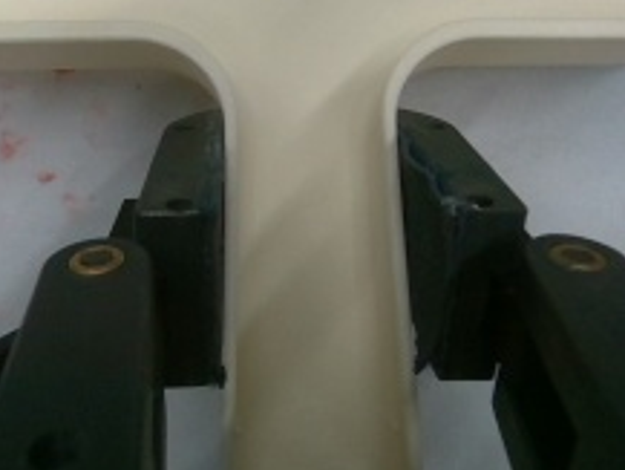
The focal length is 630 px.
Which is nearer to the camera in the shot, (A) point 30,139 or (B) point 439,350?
(B) point 439,350

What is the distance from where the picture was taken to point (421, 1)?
108 millimetres

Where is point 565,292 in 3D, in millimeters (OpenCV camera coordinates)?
(26, 6, 65)

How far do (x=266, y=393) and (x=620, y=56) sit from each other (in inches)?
3.04

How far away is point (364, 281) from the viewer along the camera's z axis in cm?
9.8

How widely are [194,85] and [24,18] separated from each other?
0.103ft

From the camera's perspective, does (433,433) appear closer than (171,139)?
No

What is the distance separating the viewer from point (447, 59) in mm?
98

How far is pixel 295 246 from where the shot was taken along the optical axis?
0.323 feet

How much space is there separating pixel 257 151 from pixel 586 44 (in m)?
0.053

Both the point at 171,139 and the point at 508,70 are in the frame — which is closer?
the point at 171,139

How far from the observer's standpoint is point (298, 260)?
0.098 metres

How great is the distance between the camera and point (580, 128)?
119 millimetres

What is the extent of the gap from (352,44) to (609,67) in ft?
0.169

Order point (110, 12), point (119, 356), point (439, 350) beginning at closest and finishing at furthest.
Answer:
point (119, 356), point (439, 350), point (110, 12)

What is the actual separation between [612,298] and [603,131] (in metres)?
0.065

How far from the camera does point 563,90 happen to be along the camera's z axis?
120 millimetres

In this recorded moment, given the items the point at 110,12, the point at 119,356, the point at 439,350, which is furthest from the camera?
the point at 110,12

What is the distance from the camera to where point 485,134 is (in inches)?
4.61

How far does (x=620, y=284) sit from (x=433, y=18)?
0.060 m

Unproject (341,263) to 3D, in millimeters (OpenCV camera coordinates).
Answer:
(4, 4, 98)

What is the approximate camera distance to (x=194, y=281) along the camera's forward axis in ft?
0.237

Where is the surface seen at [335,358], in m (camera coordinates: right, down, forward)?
(0.003, 0.019, 0.096)
